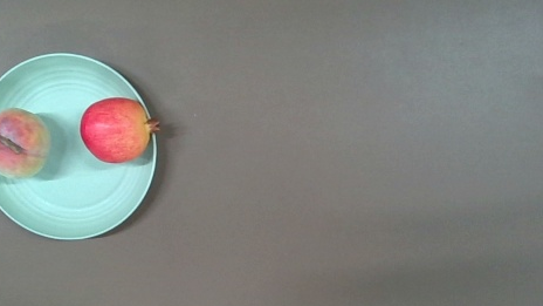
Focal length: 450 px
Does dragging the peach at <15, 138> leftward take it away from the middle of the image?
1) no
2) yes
2
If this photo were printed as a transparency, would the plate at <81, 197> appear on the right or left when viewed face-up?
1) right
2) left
2
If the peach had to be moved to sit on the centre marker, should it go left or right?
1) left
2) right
2
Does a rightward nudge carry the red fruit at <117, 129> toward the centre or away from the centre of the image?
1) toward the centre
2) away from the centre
1
